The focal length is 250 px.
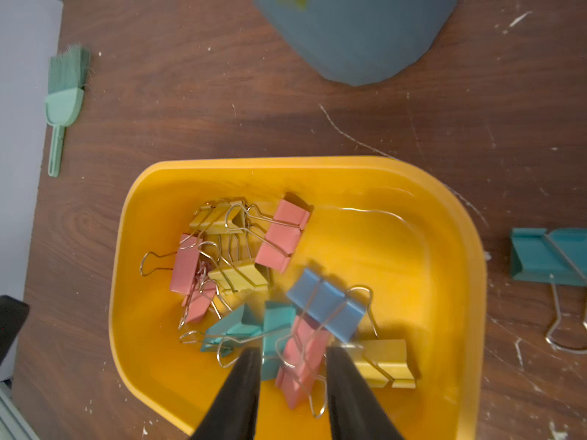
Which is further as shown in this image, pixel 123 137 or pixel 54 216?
pixel 54 216

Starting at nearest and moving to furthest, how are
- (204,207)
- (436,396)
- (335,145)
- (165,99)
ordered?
(436,396) → (335,145) → (204,207) → (165,99)

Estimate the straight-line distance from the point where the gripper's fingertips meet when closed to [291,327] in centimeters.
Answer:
9.5

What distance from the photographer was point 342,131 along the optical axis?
197mm

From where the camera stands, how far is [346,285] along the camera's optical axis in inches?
7.21

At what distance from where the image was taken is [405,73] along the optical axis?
0.18 m

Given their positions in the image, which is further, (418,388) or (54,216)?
(54,216)

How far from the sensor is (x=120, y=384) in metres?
0.29

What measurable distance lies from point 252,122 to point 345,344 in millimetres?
192

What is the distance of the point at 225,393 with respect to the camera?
67 millimetres

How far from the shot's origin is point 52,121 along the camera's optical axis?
1.372 feet

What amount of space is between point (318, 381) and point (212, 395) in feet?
0.26

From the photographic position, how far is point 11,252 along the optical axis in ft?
1.40

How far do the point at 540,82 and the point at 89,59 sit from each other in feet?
1.83

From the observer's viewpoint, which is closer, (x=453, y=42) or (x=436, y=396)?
(x=436, y=396)

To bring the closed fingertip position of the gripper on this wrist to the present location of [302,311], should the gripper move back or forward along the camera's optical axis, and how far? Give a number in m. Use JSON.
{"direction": "forward", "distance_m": 0.089}

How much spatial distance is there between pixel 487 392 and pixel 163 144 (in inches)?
13.80

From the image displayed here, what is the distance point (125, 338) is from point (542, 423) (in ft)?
0.93

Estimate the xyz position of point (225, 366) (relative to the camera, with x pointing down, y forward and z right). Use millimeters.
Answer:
(117, 206, -58)

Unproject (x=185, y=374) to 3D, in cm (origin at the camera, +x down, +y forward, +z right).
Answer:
(11.7, 19.5, -8.8)

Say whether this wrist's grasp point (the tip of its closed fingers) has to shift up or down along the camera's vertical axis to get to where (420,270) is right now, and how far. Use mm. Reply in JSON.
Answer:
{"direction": "up", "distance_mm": 21}

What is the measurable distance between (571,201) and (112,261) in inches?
16.87

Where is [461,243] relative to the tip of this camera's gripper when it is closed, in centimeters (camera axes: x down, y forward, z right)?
(-4.2, 1.2, 7.4)

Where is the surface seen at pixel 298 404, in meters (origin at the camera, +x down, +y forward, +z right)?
(0.122, 0.173, 0.003)

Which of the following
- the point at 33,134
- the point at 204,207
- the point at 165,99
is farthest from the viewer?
the point at 33,134

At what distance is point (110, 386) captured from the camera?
0.963 feet

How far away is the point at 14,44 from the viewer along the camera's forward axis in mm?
410
